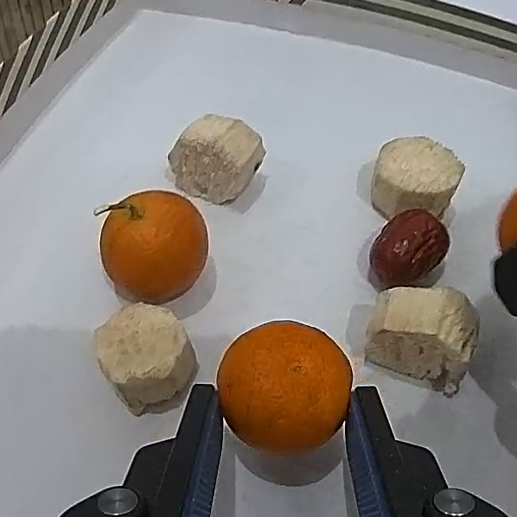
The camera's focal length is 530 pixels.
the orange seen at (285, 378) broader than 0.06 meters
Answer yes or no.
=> No.
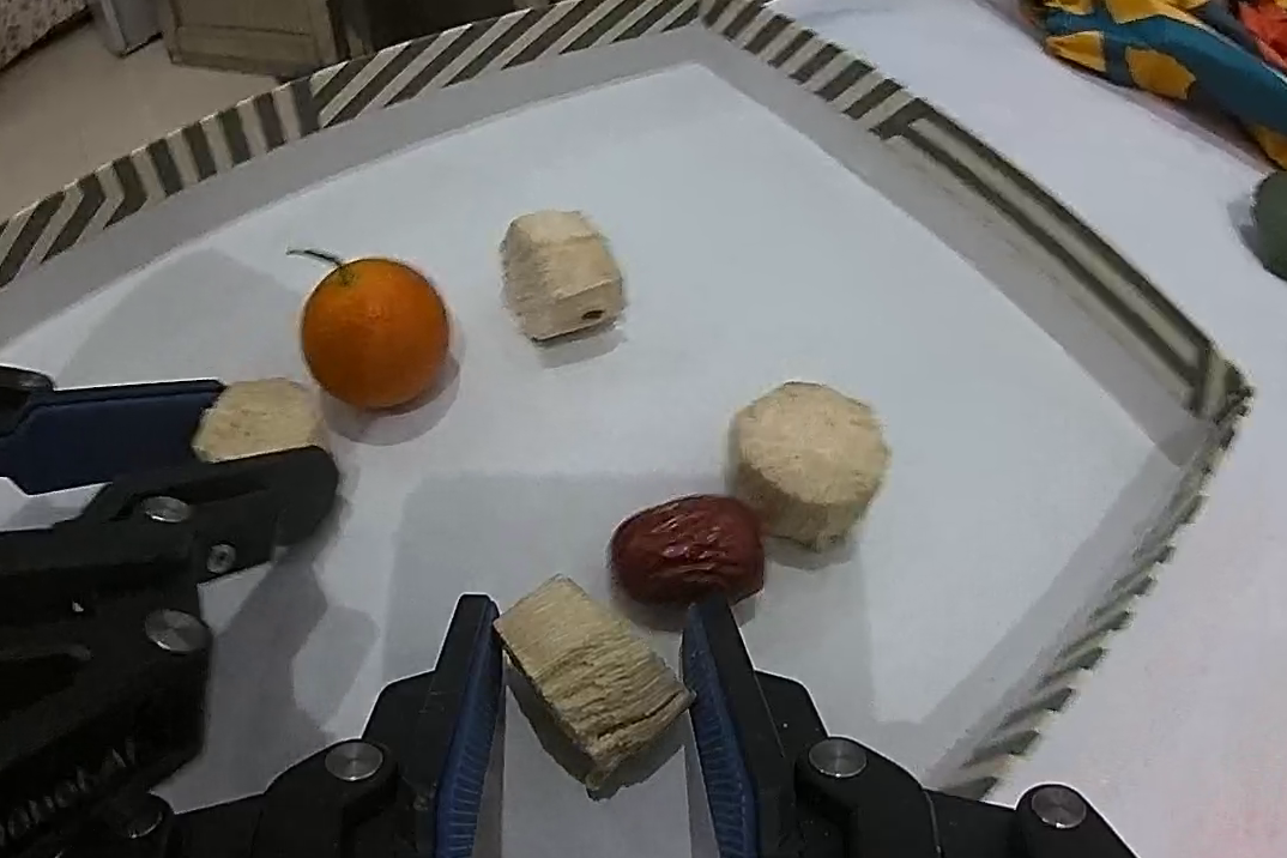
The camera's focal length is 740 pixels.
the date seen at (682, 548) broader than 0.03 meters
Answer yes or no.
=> No.
